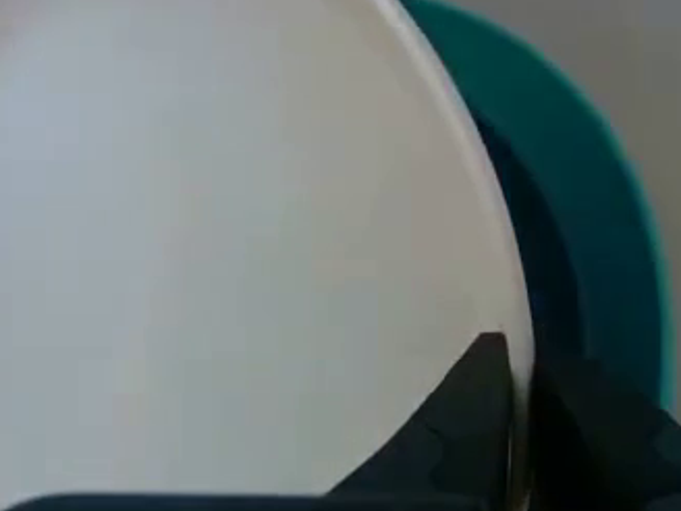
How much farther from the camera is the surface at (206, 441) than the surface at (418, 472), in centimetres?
About 9.0 centimeters.

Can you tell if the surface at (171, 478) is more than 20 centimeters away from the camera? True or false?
False.

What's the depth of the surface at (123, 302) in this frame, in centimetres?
About 15.9 centimeters.

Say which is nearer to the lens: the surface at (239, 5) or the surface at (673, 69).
The surface at (239, 5).

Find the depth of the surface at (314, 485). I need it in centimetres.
About 13.7 centimeters.

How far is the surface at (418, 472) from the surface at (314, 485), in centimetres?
About 8.0 centimeters.

